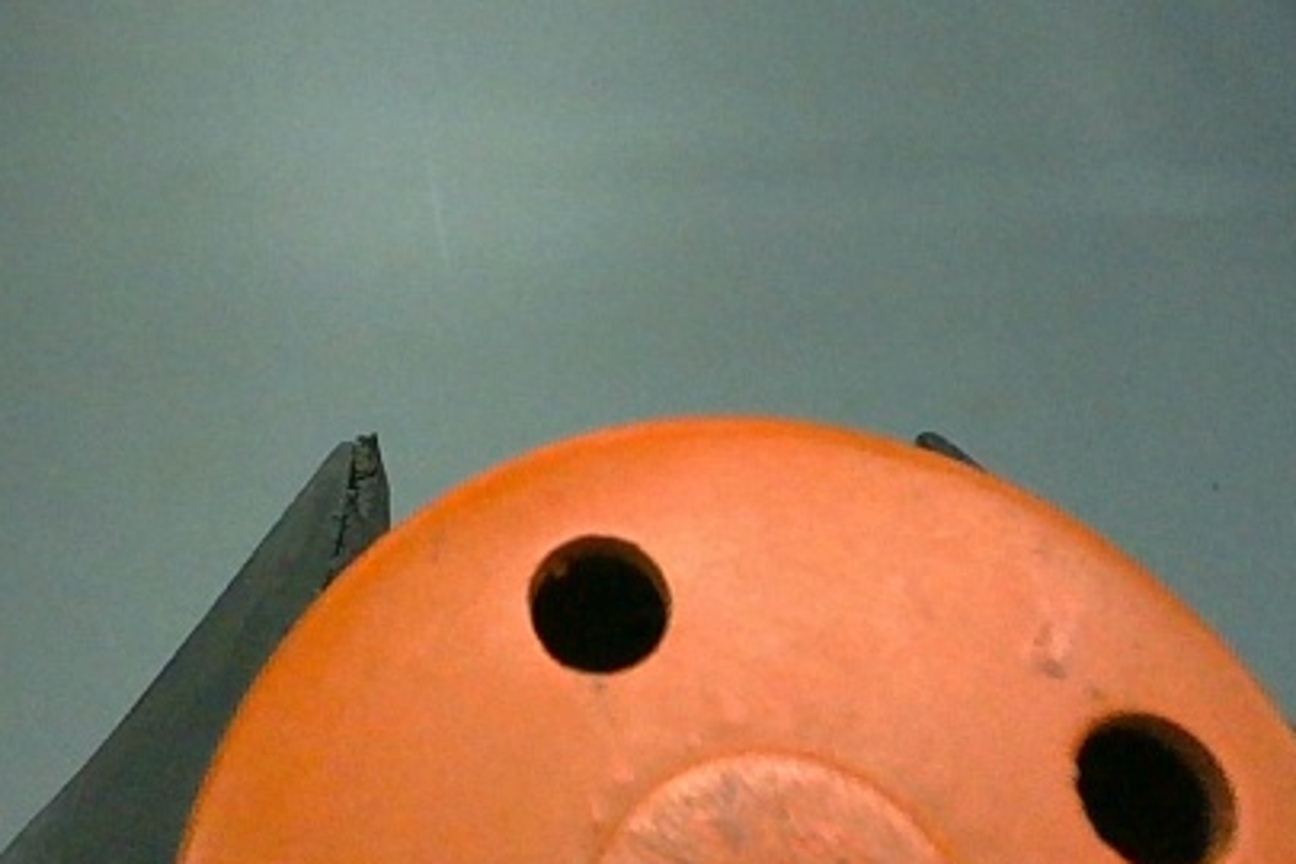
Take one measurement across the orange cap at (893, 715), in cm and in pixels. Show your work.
Real span ~ 5.6 cm
Edge pixels: (238, 715), (1281, 715)
Span in pixels = 1281 - 238 = 1043 px
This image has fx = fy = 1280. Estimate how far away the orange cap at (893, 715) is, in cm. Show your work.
Distance = focal length * real span / span in pixels = 1280 * 5.6 / 1043 = 6.9 cm
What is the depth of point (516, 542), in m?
0.073
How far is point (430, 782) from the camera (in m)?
0.066
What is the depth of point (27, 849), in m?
0.071
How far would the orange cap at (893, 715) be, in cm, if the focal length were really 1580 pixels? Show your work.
Distance = focal length * real span / span in pixels = 1580 * 5.6 / 1043 = 8.5 cm
